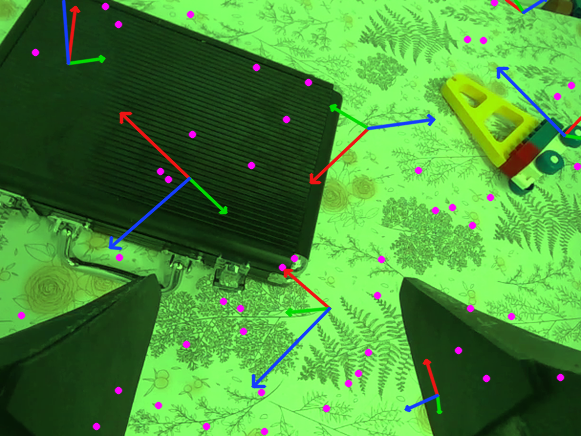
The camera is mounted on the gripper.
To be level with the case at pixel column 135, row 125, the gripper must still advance 8.1 inches.
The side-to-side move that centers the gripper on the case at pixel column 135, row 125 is 4.8 inches to the left.
